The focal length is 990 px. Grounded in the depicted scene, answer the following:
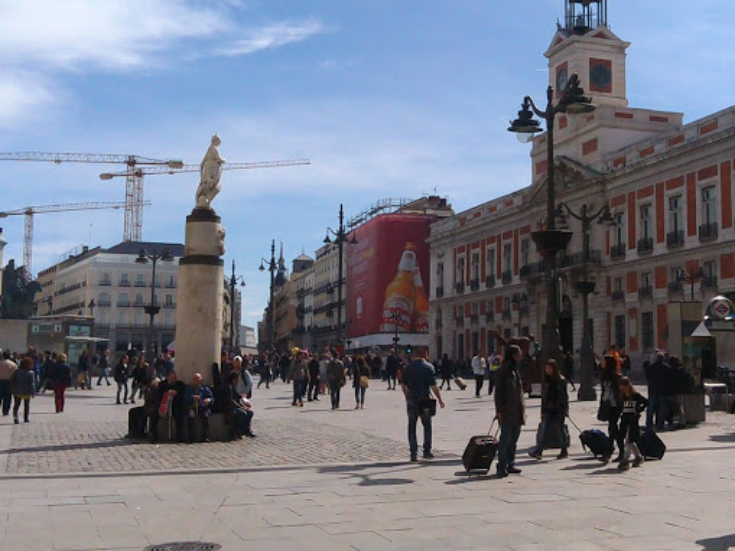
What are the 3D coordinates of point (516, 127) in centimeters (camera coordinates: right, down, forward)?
(295, -293, 1933)

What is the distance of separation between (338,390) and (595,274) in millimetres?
28894

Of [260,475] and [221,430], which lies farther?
[221,430]

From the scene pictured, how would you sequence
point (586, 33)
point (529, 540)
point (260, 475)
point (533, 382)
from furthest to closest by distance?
point (586, 33) → point (533, 382) → point (260, 475) → point (529, 540)

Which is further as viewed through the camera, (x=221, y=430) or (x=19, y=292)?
(x=19, y=292)

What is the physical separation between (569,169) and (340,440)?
4102 centimetres

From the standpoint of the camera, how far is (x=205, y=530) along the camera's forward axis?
8.71 metres

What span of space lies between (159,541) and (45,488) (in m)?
3.60

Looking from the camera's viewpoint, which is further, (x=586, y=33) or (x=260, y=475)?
(x=586, y=33)

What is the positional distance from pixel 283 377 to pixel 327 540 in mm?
43033

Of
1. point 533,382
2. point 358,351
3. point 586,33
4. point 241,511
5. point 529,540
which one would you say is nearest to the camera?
point 529,540

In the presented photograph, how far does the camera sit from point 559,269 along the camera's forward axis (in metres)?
55.1

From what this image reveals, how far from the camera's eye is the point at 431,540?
8.10m

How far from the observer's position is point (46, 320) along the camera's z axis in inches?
2220

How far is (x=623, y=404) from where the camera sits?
12.7 m

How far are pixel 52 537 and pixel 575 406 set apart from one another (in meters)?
18.5

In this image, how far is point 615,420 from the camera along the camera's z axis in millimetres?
13279

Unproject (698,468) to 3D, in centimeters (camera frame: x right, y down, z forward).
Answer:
(436, 255, 1284)

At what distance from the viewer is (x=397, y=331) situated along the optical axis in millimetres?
75565

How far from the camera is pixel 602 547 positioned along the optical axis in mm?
7726

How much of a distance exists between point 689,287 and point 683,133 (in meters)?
7.47

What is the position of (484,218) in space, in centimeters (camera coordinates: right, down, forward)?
(800, -390, 6693)

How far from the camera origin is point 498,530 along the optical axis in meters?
8.51
